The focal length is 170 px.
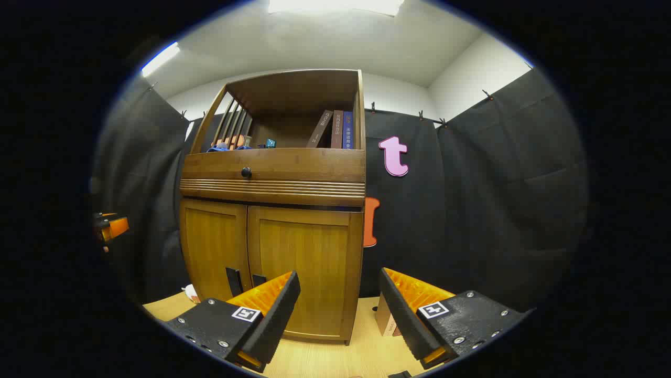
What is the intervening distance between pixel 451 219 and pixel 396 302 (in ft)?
3.721

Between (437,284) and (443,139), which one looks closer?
(437,284)

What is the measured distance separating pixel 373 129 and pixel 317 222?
976mm

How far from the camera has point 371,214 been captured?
99.7cm

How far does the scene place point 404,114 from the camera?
3.802 ft

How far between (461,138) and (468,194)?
18.65 inches

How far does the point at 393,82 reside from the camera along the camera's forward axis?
6.136 feet

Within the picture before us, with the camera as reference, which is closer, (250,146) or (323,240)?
(323,240)

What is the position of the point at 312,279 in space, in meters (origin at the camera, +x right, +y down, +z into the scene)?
(-0.062, 0.247, 0.371)

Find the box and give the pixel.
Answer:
(385, 322)

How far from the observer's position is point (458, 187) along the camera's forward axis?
931 millimetres

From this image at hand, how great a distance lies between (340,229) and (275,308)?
0.313 meters

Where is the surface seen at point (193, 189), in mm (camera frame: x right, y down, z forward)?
(-431, -10, 370)

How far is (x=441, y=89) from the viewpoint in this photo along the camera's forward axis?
1.587 metres

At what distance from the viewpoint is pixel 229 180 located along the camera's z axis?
0.384m

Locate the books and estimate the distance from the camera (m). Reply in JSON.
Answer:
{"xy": [338, 129], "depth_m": 0.672}

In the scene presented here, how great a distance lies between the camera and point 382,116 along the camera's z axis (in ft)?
3.737

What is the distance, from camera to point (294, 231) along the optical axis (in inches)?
15.22

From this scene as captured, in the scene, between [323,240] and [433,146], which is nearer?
[323,240]
